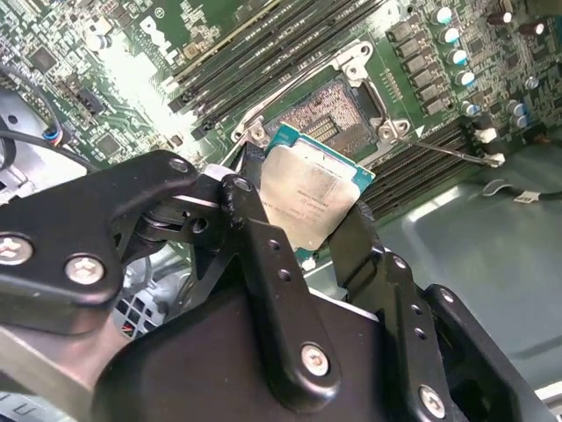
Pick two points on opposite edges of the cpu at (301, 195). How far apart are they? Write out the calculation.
Physical span ≈ 4.1 cm
Endpoints: (261, 171), (342, 220)
Apparent span = √((342 - 261)² + (220 - 171)²) = 95 px
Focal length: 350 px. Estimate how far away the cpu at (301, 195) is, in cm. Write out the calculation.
Distance from the camera = focal length × physical span / apparent span = 350 × 4.1 / 95 = 15.1 cm
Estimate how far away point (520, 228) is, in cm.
20.4
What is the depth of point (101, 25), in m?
0.19
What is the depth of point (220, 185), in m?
0.12
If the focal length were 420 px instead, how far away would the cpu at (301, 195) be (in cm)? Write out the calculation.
Distance from the camera = focal length × physical span / apparent span = 420 × 4.1 / 95 = 18.1 cm
